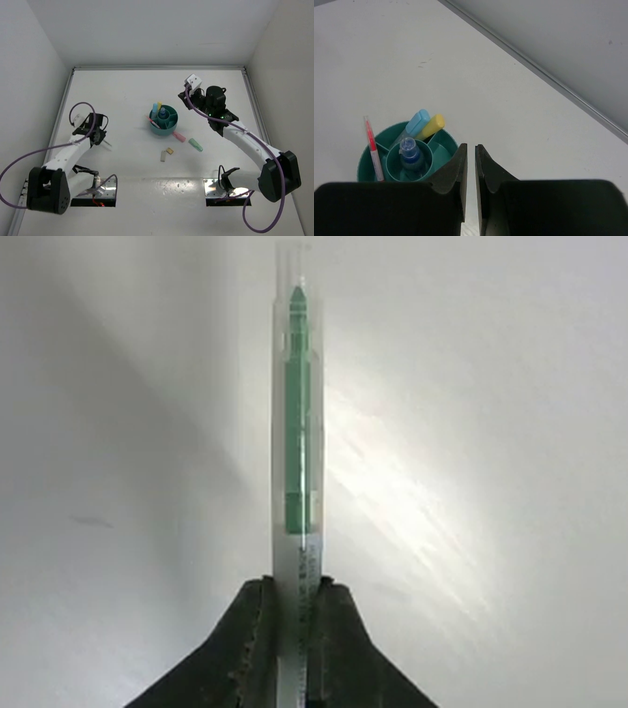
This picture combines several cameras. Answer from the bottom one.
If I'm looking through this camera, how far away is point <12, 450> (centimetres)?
17.6 cm.
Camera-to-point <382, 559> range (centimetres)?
20.5 cm.
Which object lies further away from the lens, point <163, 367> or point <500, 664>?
Point <500, 664>.
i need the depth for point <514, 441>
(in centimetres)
20.4 cm.
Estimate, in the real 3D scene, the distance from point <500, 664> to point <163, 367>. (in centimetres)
13.3 cm.
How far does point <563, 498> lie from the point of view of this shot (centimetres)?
21.3 cm.
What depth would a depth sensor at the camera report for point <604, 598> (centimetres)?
22.5 cm.
